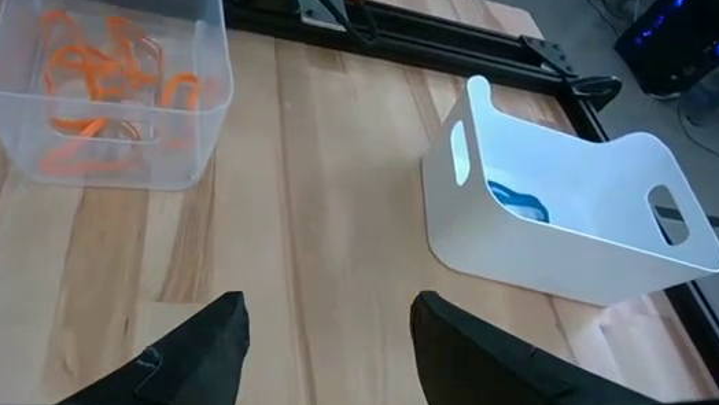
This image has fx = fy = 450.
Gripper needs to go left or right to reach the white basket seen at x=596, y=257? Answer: Hmm, right.
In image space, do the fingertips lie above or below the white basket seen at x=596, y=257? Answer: The fingertips appear below the white basket seen at x=596, y=257 in the image.
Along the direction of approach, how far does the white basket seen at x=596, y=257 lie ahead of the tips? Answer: 0.185 m.
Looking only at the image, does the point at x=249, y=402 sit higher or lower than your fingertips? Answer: In the image, the point at x=249, y=402 appears lower than the fingertips.
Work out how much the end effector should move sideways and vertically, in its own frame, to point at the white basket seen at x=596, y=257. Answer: It's 0.196 m right and 0.064 m down.
